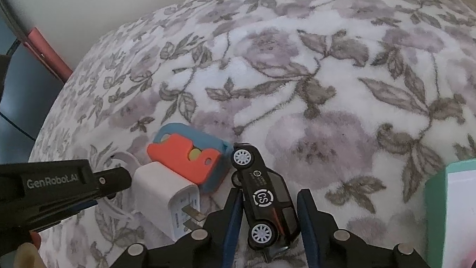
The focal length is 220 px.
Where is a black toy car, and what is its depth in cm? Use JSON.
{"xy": [274, 226], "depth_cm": 9.6}
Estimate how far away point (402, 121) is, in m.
0.132
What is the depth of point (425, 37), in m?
0.161
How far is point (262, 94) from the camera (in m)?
0.178
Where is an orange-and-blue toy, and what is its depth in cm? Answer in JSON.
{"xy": [196, 155], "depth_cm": 14.6}
